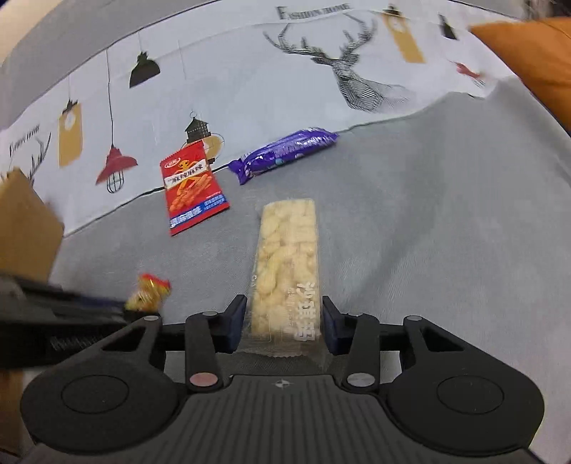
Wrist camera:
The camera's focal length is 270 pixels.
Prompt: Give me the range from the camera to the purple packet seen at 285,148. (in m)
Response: ~0.26 metres

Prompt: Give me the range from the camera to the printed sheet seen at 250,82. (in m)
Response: ~0.32 metres

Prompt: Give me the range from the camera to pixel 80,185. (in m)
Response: ~0.31 metres

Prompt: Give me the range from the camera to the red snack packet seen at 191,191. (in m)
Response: ~0.26 metres

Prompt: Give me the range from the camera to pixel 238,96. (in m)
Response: ~0.32 metres

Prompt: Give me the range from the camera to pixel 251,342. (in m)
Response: ~0.12 metres

